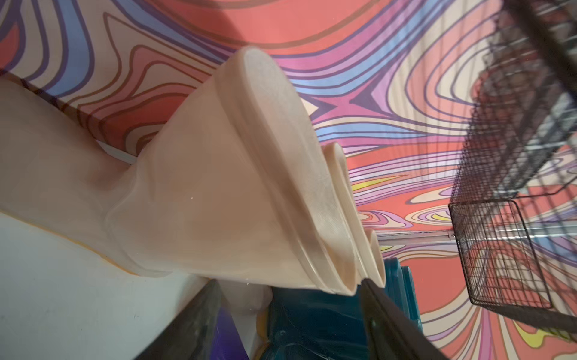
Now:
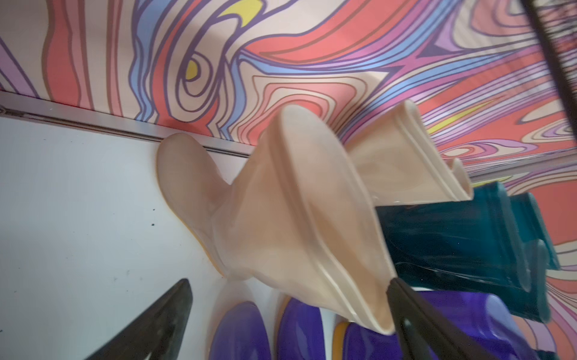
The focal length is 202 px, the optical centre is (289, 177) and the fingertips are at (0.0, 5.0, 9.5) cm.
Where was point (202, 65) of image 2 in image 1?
out of view
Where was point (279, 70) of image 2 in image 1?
[162, 28]
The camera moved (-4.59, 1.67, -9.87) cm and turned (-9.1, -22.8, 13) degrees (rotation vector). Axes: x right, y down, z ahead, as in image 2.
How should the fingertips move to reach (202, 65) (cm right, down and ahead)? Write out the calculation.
Match in image 1: out of view, so can't triangulate
Depth ≈ 25.1 cm
Right of the camera ≈ -10.8 cm
Down from the camera ≈ -13.1 cm
Offset = (right, down, depth) − fingertips = (-10.8, -13.1, 25.1) − (0.0, 5.0, 9.5) = (-10.8, -18.1, 15.6) cm
Between the fingers? no
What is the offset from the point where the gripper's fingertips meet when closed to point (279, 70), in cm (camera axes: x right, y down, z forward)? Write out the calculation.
Match in image 1: (162, 28)
Lens distortion: small
Corrected for the turn = (162, 28) rotated by (9.1, 22.8, -13) degrees = (217, 30)
Shift in x = 217 − 279 = -62 px
Pixels from centre = 217 − 289 = -72 px
Depth = (focal length × move right − pixels from centre × move ahead) ÷ shift = (202 × (-4.59) − (-72) × (-9.87)) ÷ (-62) = (-927.18 − 710.64) ÷ (-62) = -1637.82 ÷ (-62) = 26.4 cm
Right of the camera ≈ -1.3 cm
Down from the camera ≈ -13.1 cm
Offset = (right, down, depth) − fingertips = (-1.3, -13.1, 26.4) − (0.0, 5.0, 9.5) = (-1.3, -18.1, 16.9) cm
Between the fingers? no
